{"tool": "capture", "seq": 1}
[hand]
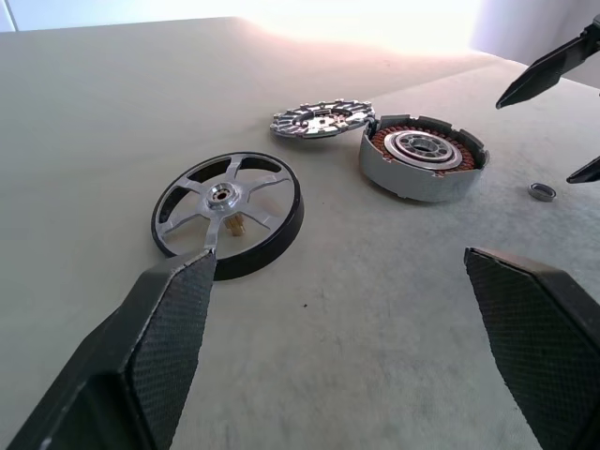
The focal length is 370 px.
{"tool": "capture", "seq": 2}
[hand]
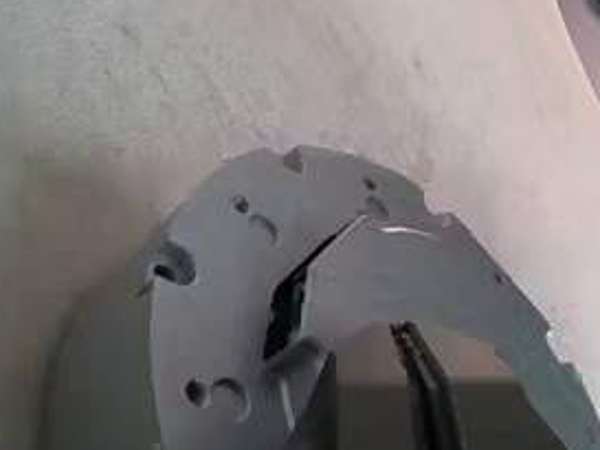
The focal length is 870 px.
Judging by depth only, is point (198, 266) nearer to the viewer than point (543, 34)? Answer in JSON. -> {"value": true}
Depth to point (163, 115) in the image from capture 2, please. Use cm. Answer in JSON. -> {"value_cm": 19.0}
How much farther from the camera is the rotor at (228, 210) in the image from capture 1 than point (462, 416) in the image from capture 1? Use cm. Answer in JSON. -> {"value_cm": 6.4}
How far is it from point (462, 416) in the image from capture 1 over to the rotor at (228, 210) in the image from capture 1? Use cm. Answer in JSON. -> {"value_cm": 15.2}
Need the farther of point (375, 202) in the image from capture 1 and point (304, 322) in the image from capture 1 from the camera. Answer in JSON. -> {"value": "point (375, 202) in the image from capture 1"}
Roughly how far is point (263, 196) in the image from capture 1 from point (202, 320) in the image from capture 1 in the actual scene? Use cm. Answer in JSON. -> {"value_cm": 16.3}
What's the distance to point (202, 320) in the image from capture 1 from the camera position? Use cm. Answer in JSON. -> {"value_cm": 9.0}
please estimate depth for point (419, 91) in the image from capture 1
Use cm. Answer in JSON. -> {"value_cm": 43.1}
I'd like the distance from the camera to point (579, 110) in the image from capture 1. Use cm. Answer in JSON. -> {"value_cm": 41.8}
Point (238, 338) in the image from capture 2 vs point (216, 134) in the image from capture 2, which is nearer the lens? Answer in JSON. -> {"value": "point (238, 338) in the image from capture 2"}
